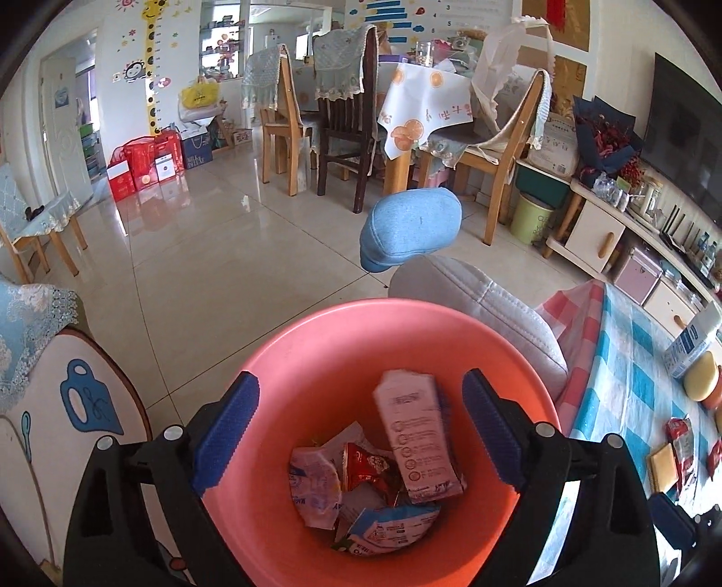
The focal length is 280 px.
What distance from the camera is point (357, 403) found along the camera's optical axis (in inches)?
10.43

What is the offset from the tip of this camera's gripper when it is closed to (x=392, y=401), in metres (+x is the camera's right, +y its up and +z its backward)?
(0.028, -0.061, -0.117)

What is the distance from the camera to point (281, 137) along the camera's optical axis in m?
1.511

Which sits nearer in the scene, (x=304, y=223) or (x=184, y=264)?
(x=184, y=264)

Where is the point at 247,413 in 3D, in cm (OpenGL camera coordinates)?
(-4.5, -4.4, -9.4)

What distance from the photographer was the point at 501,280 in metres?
1.083

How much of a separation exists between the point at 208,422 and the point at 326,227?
1.257 metres

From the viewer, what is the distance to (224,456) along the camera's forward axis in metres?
0.071

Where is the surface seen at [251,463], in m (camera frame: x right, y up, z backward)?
(-0.085, -0.125, -0.173)

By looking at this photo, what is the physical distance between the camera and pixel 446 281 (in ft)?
1.024

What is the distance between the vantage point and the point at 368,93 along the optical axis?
0.918 m

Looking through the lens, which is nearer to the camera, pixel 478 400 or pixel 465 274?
pixel 478 400

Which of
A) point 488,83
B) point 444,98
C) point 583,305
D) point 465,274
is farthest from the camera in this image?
point 444,98

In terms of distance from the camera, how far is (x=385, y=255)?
1.368 ft

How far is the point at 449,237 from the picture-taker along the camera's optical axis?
0.551 m

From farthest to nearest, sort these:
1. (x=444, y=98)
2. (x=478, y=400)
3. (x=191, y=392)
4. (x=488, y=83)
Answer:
(x=444, y=98), (x=488, y=83), (x=191, y=392), (x=478, y=400)

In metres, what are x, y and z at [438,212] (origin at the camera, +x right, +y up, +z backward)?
(0.141, 0.161, -0.488)

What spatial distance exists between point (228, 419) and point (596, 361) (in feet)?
1.120

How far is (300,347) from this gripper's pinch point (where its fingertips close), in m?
0.072

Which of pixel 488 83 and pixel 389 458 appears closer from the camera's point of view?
pixel 389 458

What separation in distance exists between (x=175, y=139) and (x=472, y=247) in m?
2.600

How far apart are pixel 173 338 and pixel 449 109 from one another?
1381mm

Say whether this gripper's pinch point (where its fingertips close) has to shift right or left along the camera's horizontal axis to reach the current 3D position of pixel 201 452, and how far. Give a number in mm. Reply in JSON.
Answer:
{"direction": "left", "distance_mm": 46}

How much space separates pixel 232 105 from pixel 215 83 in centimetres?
39.4

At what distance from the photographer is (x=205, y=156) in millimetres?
2148

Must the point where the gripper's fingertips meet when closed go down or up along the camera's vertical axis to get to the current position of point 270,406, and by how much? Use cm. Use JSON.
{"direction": "down", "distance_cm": 4.5}

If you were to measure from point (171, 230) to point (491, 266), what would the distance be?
5.418ft
